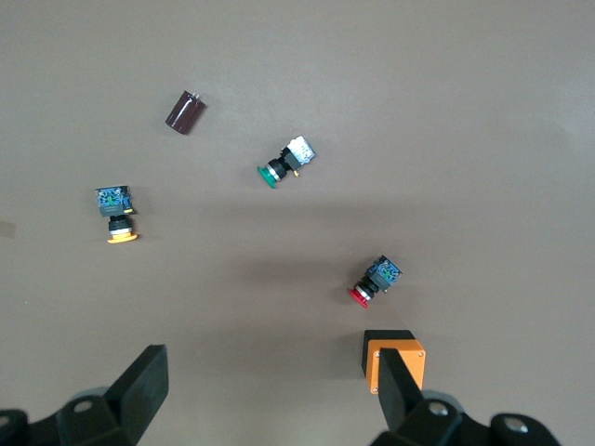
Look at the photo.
How much more remote from the camera is the point at (x=399, y=295) than the point at (x=143, y=389) (centimetres)?
43.8
Roughly how far is the point at (x=508, y=165) from the point at (x=143, y=389) in the actual scene (centimetres)?
56.1
does the point at (x=284, y=410) sit further than 110 cm away from the lens
Reply YES or NO.
NO
What is the depth value of the point at (x=508, y=165) (centimetres)?
52.9
distance from the point at (x=52, y=175) to the point at (x=347, y=261) (centimetres)?
44.5
Let me know whether the point at (x=314, y=142) is farther from the camera than 90 cm. Reply YES or NO.
NO
If you stretched a string from the point at (x=284, y=410) straight to the point at (x=399, y=295), how long would it be (centimetres)?
27.3
